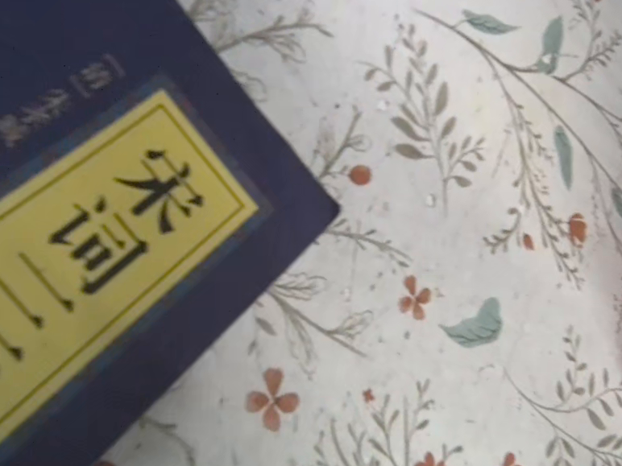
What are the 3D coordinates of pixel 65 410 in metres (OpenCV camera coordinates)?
(-0.043, 0.029, 0.091)

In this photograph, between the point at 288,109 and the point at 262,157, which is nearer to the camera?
the point at 262,157

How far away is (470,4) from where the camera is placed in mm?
194

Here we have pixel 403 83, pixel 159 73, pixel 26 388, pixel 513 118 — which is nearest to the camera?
pixel 26 388

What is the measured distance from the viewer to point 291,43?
15.2 cm

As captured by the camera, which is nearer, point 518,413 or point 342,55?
point 342,55

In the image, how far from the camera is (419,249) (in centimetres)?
16.8

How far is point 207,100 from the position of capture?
0.379ft

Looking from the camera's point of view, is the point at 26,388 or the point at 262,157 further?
the point at 262,157

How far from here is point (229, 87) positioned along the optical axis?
118 millimetres

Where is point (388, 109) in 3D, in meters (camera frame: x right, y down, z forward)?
(0.023, -0.035, 0.168)

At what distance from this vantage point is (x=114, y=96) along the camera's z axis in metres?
0.107

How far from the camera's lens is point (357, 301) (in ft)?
0.502

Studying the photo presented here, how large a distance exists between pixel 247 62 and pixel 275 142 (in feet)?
0.113

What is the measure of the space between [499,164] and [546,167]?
0.026 m

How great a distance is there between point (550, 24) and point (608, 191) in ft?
0.218

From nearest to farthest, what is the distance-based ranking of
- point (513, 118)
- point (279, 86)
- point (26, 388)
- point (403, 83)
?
point (26, 388) → point (279, 86) → point (403, 83) → point (513, 118)

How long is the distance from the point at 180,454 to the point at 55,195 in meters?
0.061

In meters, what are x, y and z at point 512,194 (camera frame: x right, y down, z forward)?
(0.070, -0.012, 0.194)

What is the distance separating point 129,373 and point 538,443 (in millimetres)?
150

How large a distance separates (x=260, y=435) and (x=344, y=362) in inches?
1.19

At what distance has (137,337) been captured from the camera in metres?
0.099

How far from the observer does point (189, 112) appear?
113 millimetres
